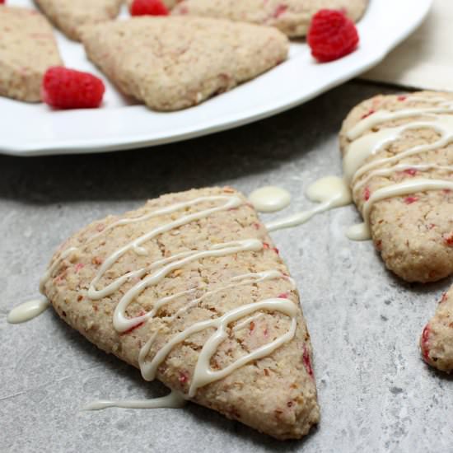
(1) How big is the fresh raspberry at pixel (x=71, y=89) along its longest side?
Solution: about 2.4 centimeters
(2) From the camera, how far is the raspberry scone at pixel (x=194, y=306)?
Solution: about 34.7 centimeters
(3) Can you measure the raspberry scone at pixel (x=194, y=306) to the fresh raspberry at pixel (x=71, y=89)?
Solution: about 12.7 centimeters
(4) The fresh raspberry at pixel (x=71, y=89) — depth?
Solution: about 43.5 centimeters
